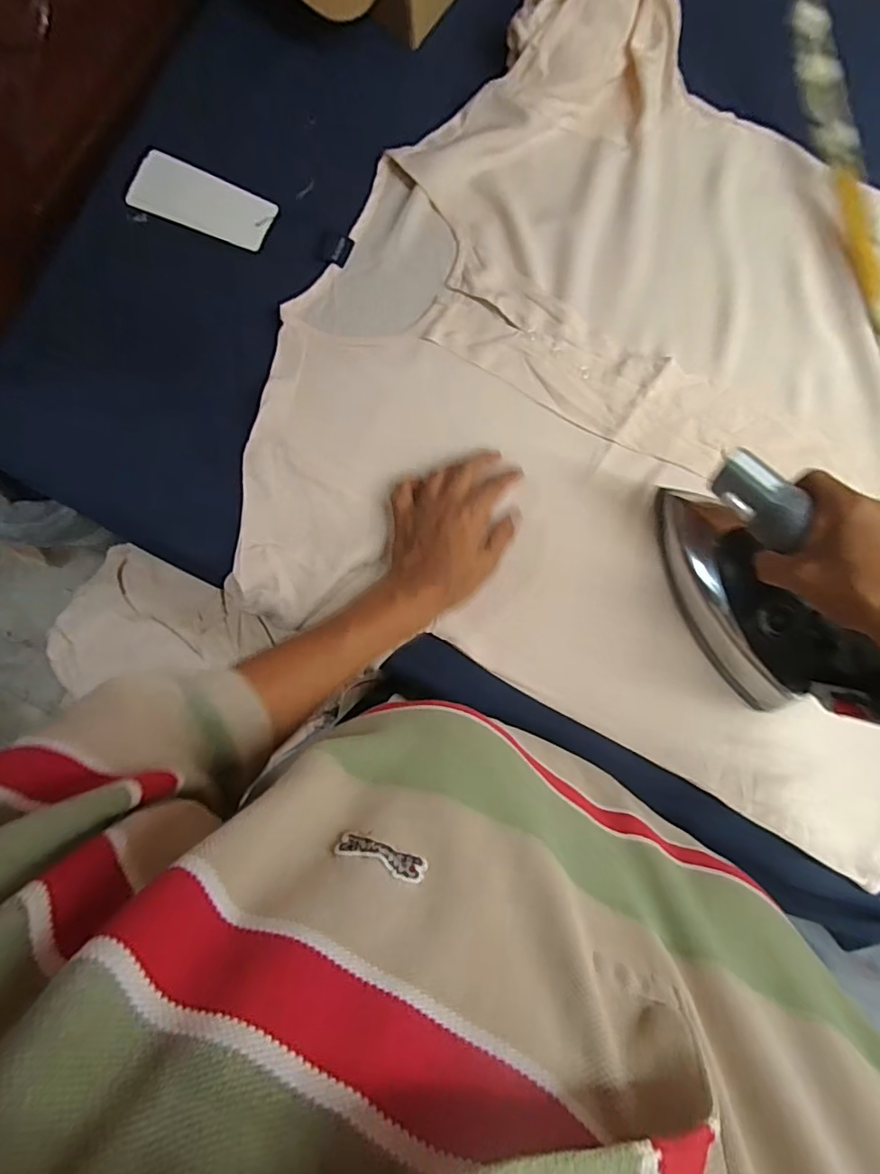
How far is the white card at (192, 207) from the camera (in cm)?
45.6
